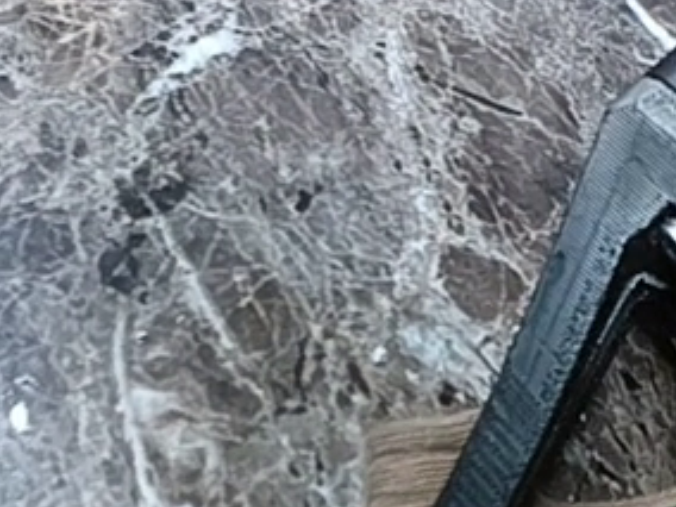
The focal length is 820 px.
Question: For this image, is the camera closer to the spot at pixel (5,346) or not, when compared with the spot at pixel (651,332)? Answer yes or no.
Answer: yes

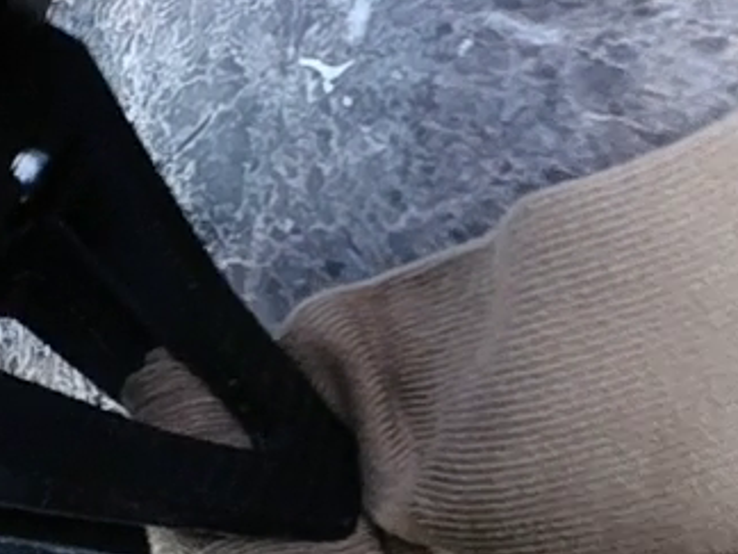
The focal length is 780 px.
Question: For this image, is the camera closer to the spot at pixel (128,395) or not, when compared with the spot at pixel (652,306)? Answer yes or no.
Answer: no

